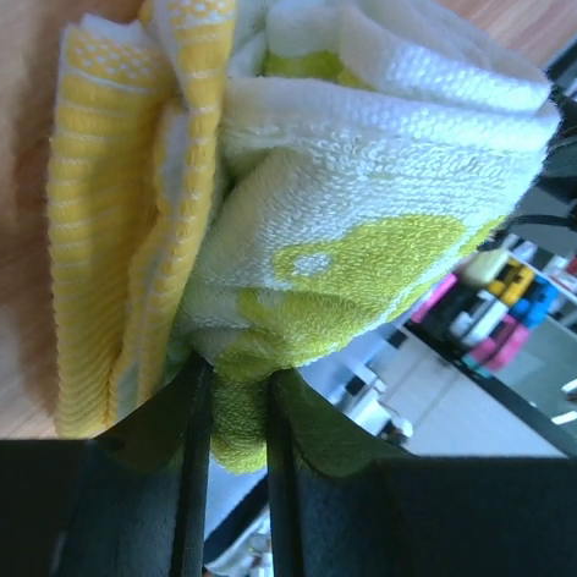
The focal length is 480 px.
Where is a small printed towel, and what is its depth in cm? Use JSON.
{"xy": [345, 137], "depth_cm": 6.9}
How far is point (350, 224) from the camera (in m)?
0.08
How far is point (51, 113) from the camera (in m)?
0.07
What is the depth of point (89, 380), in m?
0.12
